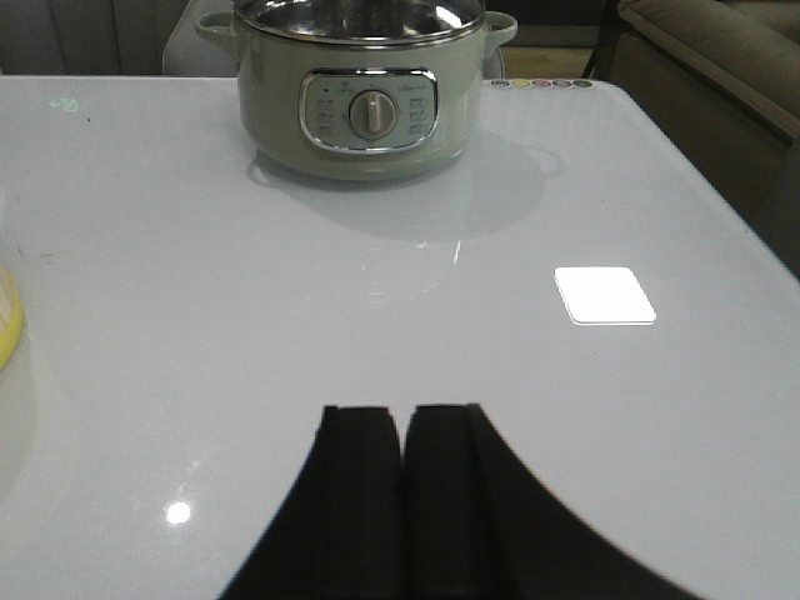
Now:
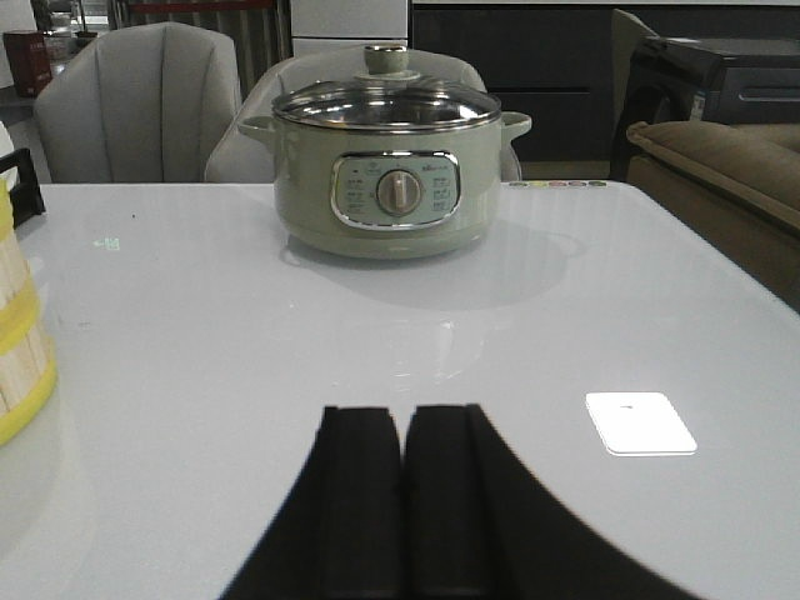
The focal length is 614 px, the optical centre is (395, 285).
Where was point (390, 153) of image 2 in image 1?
[364, 71]
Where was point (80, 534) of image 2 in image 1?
[63, 494]
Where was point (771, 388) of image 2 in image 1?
[732, 331]
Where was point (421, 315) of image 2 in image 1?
[395, 248]
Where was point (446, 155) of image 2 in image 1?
[424, 73]
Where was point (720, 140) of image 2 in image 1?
[714, 22]
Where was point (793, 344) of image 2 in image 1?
[758, 281]
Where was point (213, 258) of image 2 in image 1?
[177, 174]
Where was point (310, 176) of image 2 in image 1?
[277, 92]
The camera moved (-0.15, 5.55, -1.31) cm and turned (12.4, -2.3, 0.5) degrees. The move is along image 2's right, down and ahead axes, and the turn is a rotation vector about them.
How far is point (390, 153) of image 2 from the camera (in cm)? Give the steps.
Same point in image 1: (364, 71)
Lens distortion: small
Without the rotation = (364, 71) rotated by (-12.4, 2.3, -0.5) degrees = (388, 212)
Shift in y = 212 - 153 = 59 px
Pixels from centre = 212 - 285 = -73 px
Depth = (focal length × move down - pixels from centre × move ahead) / shift = (614 × 5.55 - (-73) × (-1.31)) / 59 = (3407.7 - 95.63) / 59 = 3312.07 / 59 = 56.1 cm
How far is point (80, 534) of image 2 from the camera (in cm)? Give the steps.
Same point in image 1: (63, 494)
Lens distortion: small
Without the rotation = (63, 494) rotated by (-12.4, 2.3, -0.5) degrees = (64, 653)
Shift in y = 653 - 534 = 119 px
Pixels from centre = 653 - 285 = 368 px
Depth = (focal length × move down - pixels from centre × move ahead) / shift = (614 × 5.55 - 368 × (-1.31)) / 119 = (3407.7 - (-482.08)) / 119 = 3889.78 / 119 = 32.7 cm
